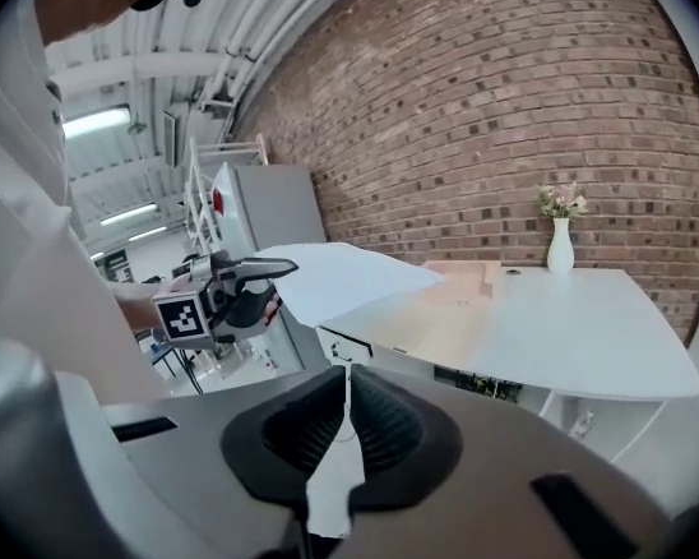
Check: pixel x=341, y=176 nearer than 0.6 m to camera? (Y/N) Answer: N
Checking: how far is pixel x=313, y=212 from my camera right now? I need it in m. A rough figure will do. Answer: 1.4 m
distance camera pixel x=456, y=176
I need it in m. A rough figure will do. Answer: 0.8 m
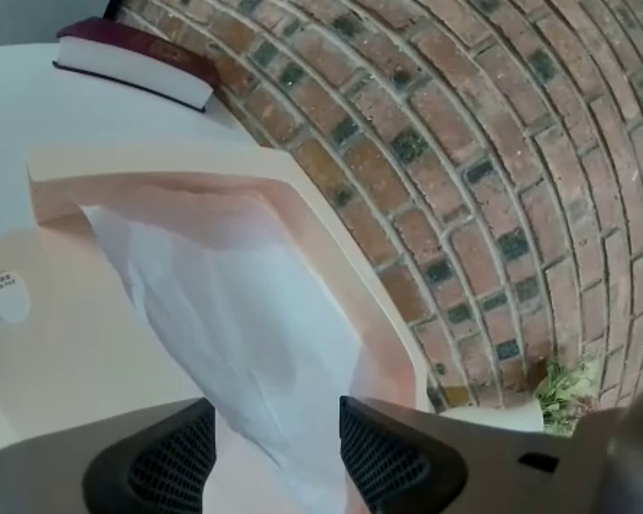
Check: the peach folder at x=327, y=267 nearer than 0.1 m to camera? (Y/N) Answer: N
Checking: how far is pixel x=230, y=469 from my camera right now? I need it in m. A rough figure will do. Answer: 0.1 m
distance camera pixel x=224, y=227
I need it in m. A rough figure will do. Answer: 0.2 m
